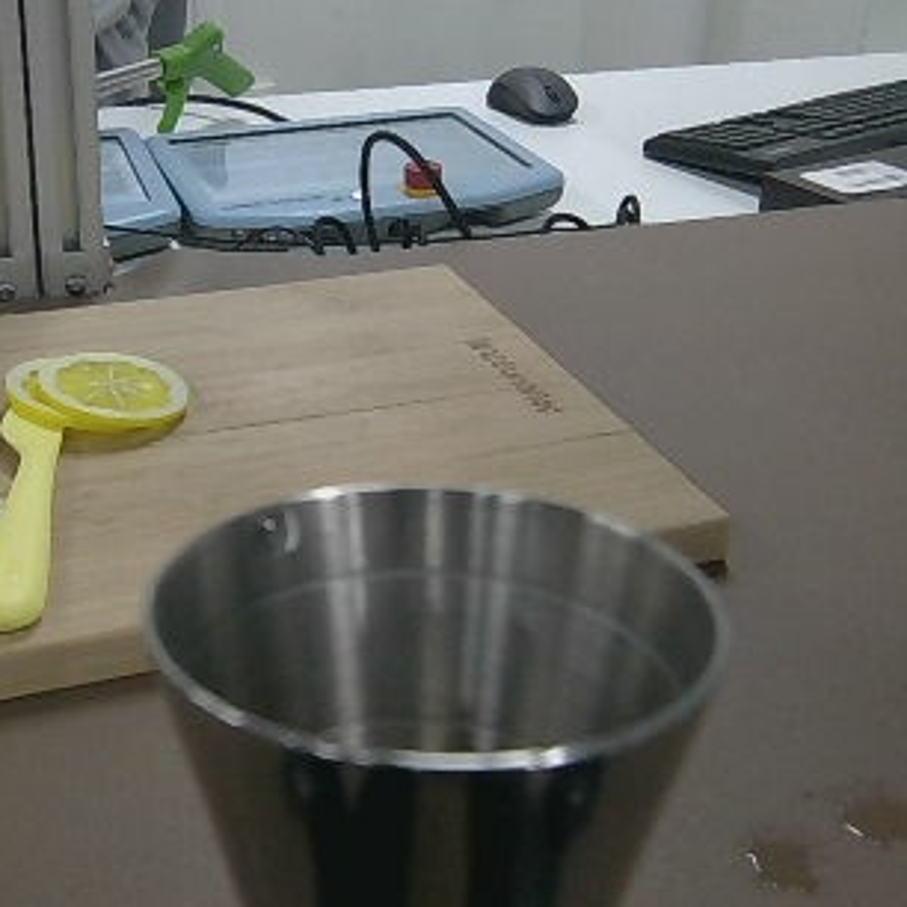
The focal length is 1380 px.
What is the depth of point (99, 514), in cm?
45.6
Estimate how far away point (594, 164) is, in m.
1.195
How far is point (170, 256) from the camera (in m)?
0.693
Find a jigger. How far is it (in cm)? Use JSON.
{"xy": [437, 692], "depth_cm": 13.7}
